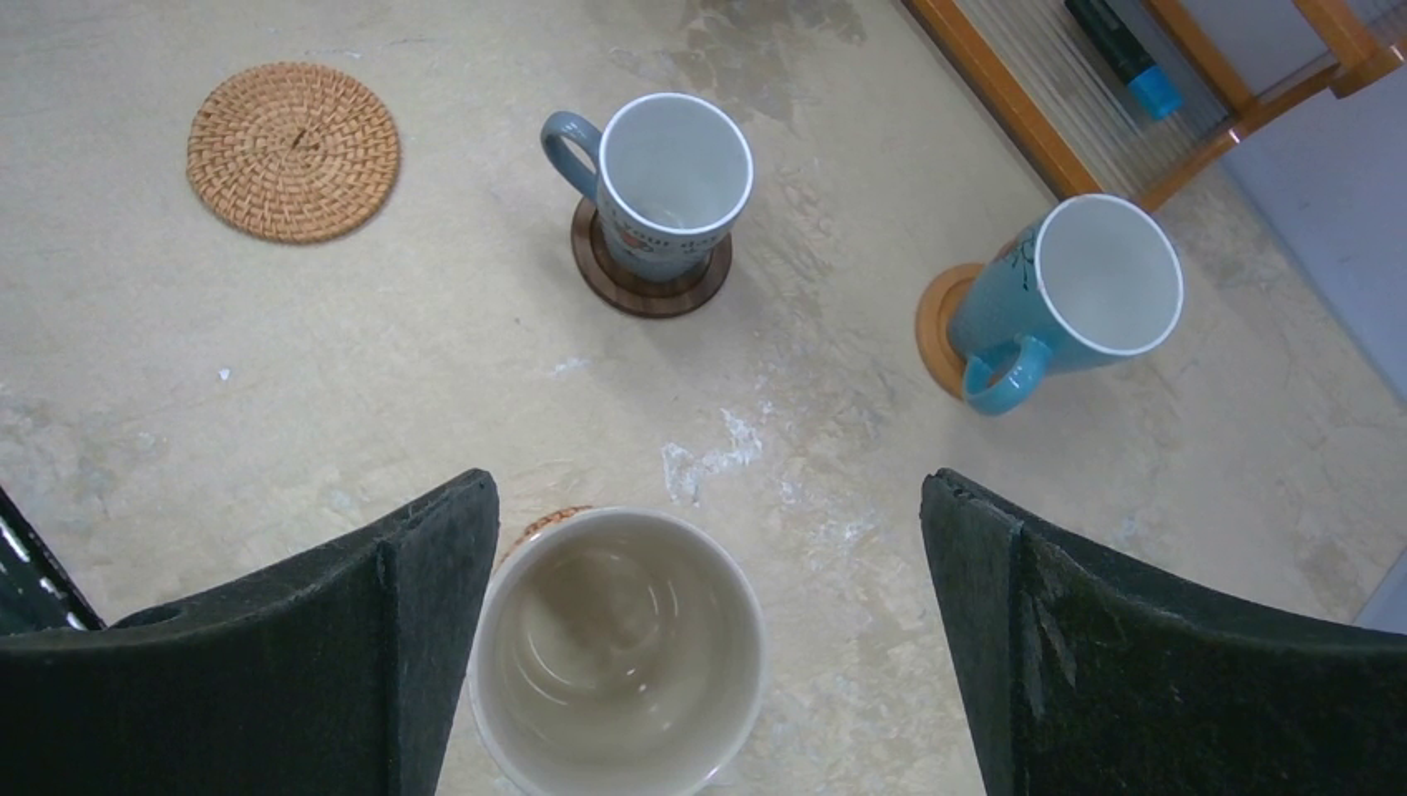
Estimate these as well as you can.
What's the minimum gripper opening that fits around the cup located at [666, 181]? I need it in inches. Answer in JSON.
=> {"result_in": 2.8}
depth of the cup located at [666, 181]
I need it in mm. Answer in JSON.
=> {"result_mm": 329}
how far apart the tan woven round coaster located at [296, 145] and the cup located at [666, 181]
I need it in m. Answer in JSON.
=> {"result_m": 0.198}
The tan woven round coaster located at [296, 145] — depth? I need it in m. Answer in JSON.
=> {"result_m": 0.365}
